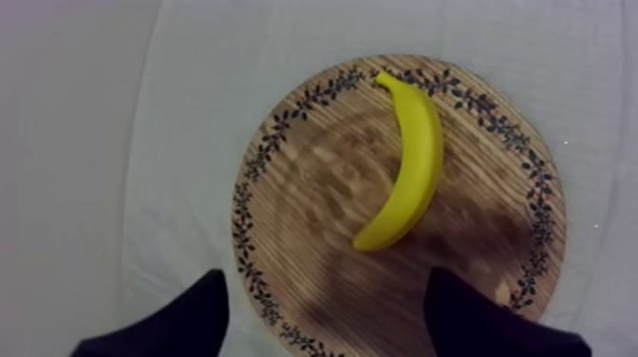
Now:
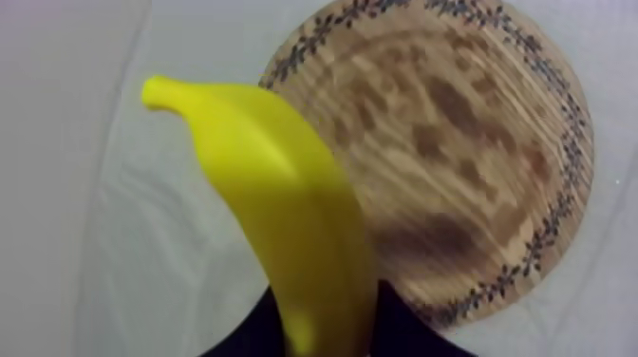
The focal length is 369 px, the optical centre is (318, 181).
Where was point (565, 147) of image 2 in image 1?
[532, 206]
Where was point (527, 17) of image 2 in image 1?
[477, 76]
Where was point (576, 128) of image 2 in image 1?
[542, 184]
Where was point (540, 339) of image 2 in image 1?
out of view
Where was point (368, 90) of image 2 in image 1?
[332, 180]
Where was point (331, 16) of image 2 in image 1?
[287, 112]
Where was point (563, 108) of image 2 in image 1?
[525, 165]
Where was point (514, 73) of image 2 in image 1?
[469, 139]
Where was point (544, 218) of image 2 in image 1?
[519, 280]
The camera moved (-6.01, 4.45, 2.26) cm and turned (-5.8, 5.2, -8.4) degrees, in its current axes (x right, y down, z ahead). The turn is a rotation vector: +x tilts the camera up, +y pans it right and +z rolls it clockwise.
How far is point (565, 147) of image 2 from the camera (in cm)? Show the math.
Same point in image 1: (532, 206)
Lens distortion: too large to triangulate
Depth: about 25.8 cm
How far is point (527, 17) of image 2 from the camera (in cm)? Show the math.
Same point in image 1: (477, 76)
Lens distortion: too large to triangulate
Depth: about 25.9 cm
